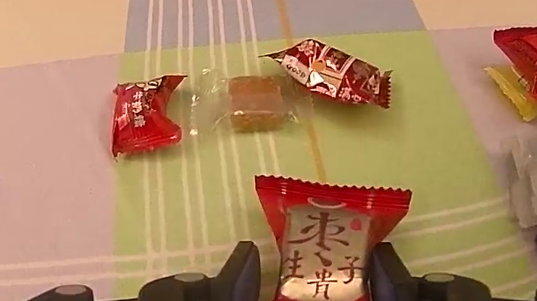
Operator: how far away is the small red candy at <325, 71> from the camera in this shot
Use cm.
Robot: 21.5
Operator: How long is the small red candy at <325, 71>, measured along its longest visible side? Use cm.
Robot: 4.8
